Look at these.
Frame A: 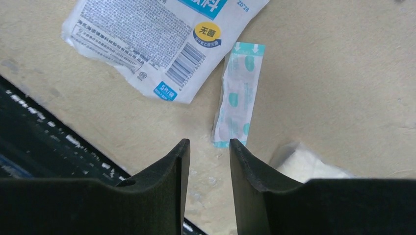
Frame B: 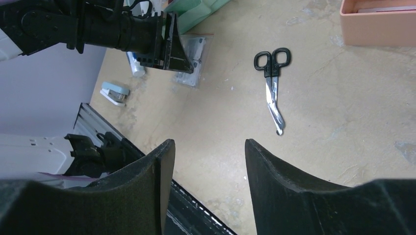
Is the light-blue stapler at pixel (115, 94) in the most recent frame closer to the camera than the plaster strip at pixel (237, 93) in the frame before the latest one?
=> Nope.
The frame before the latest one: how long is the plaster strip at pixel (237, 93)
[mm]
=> 88 mm.
